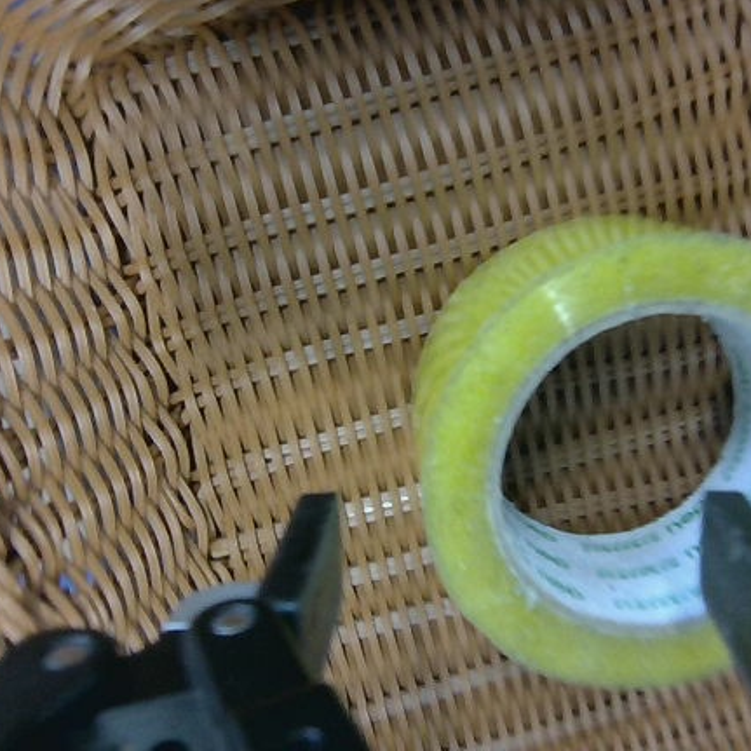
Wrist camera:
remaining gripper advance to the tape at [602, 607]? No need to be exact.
Looks like 0.03 m.

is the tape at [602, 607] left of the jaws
No

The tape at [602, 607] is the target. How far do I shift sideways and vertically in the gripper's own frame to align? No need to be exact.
The gripper should go 0.02 m right and 0.04 m down.

